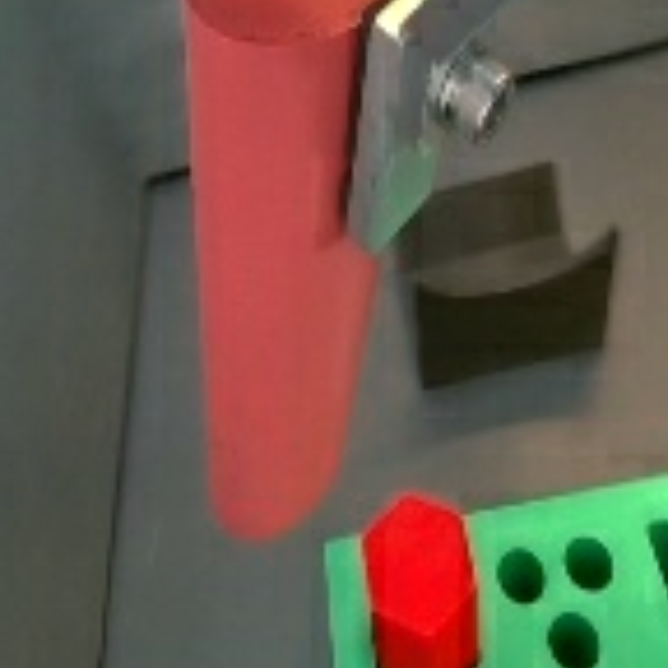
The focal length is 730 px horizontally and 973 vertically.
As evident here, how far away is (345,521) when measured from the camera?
17.67 inches

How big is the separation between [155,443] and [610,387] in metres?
0.298

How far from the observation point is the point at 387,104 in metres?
0.126

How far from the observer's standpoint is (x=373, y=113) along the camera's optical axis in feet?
0.426

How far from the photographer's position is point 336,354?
18.1cm

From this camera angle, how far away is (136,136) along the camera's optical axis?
0.639 m

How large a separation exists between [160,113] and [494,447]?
0.369m

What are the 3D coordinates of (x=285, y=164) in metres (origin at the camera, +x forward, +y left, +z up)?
(0.137, 0.009, 0.024)

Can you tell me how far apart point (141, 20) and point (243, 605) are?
410 millimetres

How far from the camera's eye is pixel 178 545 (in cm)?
45.6

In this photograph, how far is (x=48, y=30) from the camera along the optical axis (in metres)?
0.635

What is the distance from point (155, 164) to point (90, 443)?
236 millimetres

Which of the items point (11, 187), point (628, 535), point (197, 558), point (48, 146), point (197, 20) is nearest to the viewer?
point (197, 20)

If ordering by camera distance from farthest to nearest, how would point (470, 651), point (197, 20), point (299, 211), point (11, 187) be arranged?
point (11, 187)
point (470, 651)
point (299, 211)
point (197, 20)

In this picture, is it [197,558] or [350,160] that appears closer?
[350,160]

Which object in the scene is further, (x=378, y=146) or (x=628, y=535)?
(x=628, y=535)

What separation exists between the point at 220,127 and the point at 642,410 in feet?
1.279

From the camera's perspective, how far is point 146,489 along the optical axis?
1.579 feet

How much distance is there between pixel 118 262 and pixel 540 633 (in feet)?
1.238

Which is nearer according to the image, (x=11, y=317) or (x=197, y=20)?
(x=197, y=20)

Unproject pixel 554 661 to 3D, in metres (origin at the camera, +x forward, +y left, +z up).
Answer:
(0.343, -0.098, -0.109)

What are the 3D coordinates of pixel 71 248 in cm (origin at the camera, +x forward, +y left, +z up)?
(53.8, 20.1, 4.9)

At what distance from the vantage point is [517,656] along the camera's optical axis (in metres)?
0.345
